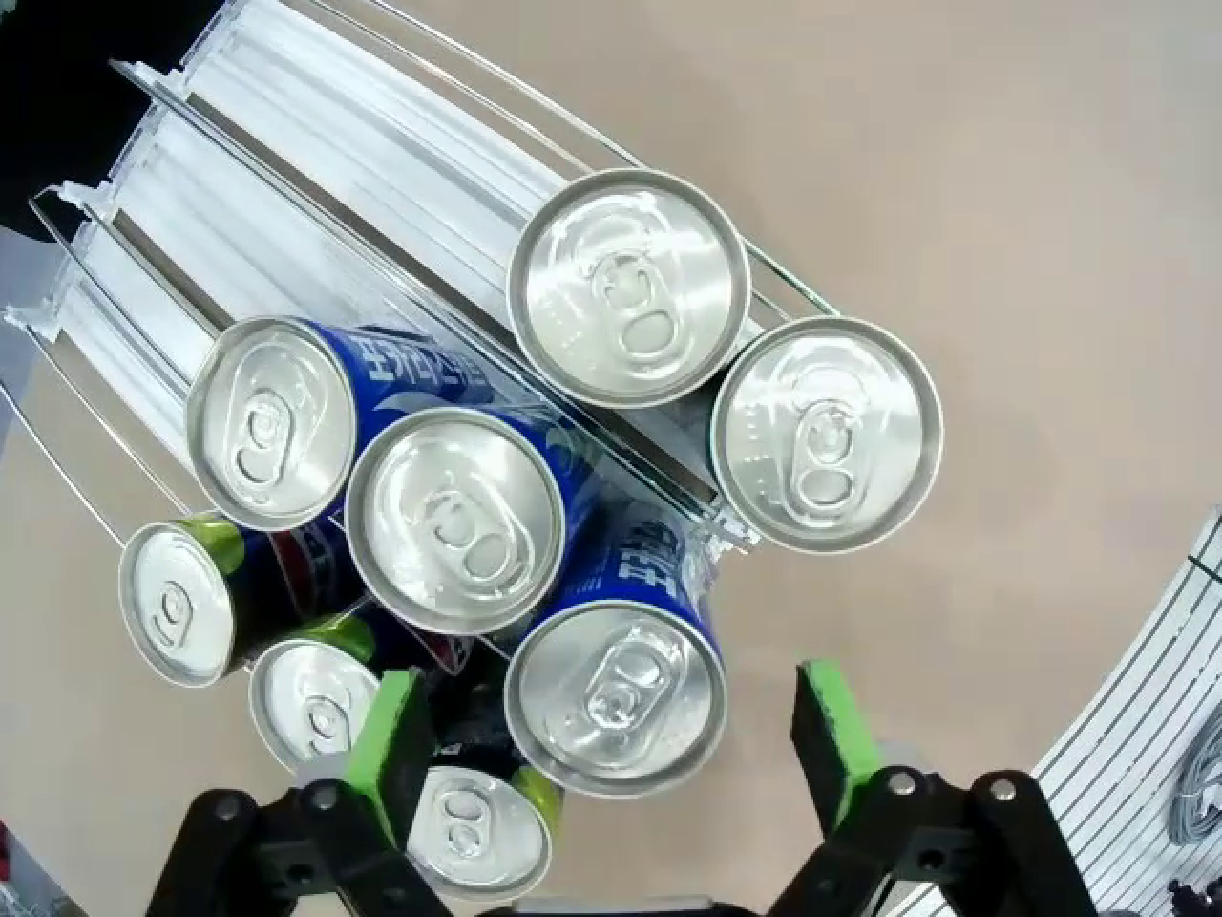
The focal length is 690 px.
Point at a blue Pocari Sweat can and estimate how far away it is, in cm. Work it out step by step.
Location: (468, 505)
Edges: (472, 409), (472, 633)
Apparent span = 633 - 409 = 224 px
Real span ≈ 5.1 cm
Depth = focal length · real span / apparent span = 690 · 5.1 / 224 = 15.7 cm
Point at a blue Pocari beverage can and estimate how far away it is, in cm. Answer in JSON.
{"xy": [291, 396], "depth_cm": 15.4}
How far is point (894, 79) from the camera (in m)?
0.263
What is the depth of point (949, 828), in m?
0.086
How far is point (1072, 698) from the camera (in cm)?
29.0
